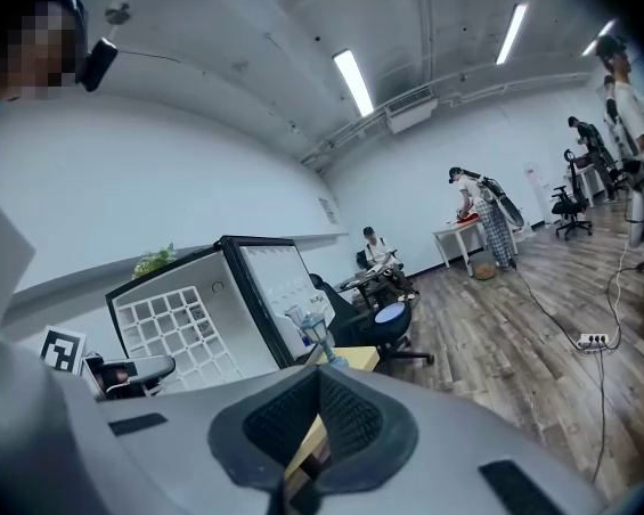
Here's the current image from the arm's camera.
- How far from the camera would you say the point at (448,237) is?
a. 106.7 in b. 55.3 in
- a
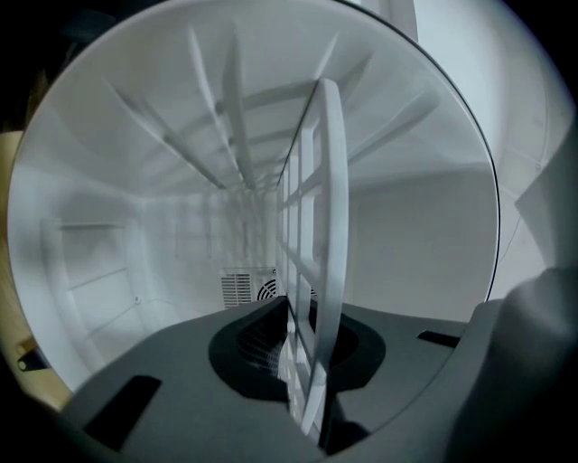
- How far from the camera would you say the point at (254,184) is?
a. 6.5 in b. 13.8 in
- a
